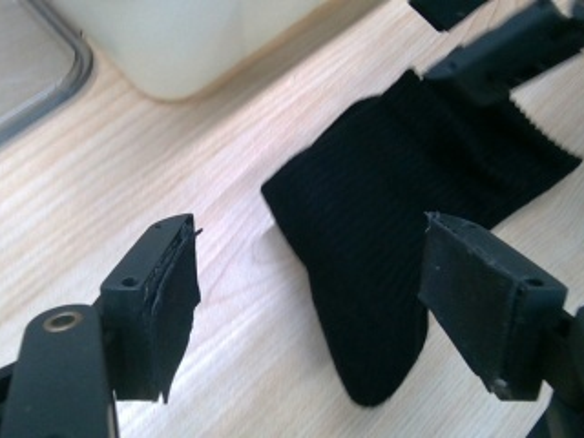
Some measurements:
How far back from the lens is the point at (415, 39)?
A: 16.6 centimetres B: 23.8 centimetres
B: 23.8 centimetres
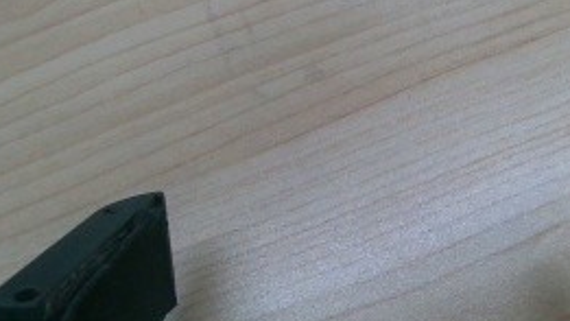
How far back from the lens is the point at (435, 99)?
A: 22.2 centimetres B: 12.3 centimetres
B: 12.3 centimetres
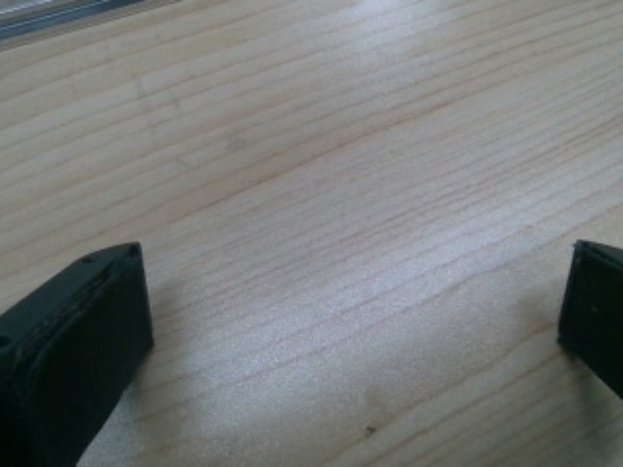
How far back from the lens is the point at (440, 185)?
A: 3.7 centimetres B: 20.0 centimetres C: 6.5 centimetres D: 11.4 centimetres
D: 11.4 centimetres
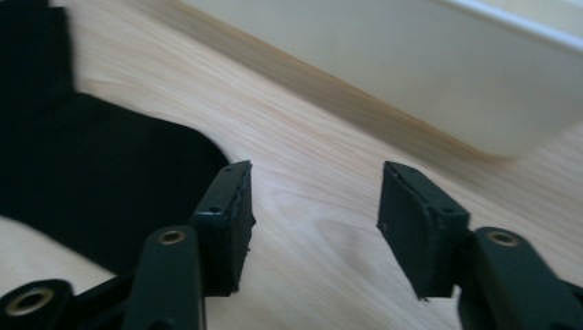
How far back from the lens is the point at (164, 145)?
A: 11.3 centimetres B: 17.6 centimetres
B: 17.6 centimetres
